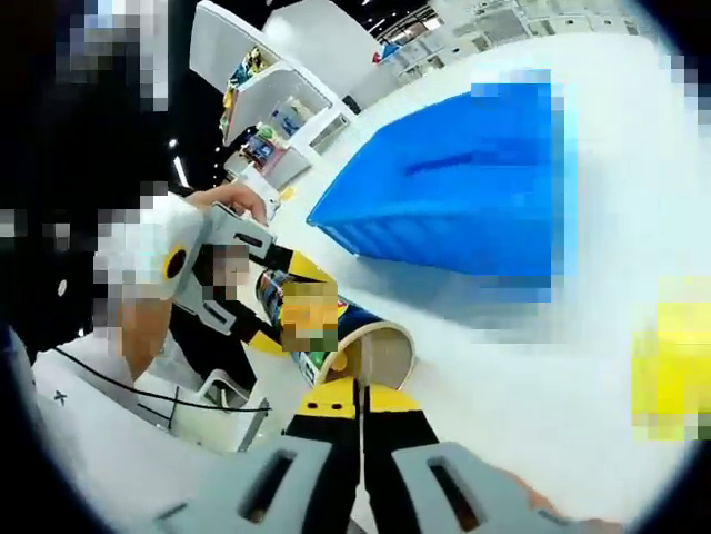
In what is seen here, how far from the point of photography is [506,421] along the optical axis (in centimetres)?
8.9

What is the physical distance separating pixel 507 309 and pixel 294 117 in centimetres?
134.8

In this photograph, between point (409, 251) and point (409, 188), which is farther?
point (409, 188)

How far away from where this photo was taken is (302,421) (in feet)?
0.210

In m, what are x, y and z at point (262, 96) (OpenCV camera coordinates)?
(-0.565, -0.924, 0.905)

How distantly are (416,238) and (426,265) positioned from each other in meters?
0.045

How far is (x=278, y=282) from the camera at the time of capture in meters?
0.216

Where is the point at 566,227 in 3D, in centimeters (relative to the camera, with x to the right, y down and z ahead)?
(13.7, -2.9, 11.8)

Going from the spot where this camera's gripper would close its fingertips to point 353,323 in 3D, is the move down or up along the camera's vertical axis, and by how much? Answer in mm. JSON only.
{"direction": "up", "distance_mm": 27}

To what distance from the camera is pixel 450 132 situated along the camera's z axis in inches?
8.47

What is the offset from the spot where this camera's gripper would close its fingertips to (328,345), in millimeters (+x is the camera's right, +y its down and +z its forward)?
(-32, -16, -13)

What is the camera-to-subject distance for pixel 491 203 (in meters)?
0.084

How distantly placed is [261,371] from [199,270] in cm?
18.8

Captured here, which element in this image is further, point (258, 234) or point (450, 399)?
point (258, 234)

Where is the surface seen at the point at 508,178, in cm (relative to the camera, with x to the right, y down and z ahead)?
(12.7, -8.3, 17.5)

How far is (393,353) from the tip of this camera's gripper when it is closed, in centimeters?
1.8

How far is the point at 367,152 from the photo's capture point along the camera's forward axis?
0.262 metres

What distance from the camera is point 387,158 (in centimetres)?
28.1

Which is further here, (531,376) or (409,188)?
(409,188)

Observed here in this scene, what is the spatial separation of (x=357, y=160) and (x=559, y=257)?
0.757 feet

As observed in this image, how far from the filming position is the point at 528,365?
3.90 inches

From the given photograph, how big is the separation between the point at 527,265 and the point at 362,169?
21.5 centimetres

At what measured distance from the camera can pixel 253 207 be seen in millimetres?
217

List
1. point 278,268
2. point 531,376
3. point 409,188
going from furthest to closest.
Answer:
point 409,188 > point 278,268 > point 531,376

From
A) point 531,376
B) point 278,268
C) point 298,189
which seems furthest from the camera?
point 298,189

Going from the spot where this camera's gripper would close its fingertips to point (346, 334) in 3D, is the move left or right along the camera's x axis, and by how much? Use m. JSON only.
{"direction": "left", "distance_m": 0.023}

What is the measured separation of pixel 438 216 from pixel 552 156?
0.064 meters
